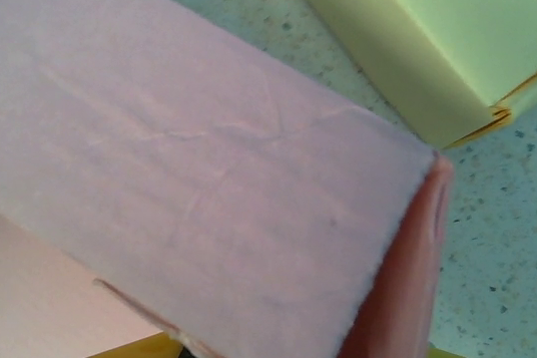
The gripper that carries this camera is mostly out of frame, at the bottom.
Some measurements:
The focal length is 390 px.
Q: What's the sideways correction so the jaws line up with the paper box near (465, 40)?
A: 0.058 m right
Q: fingertips to the paper box near (465, 40), forward component along the gripper's axis only?
A: 0.056 m
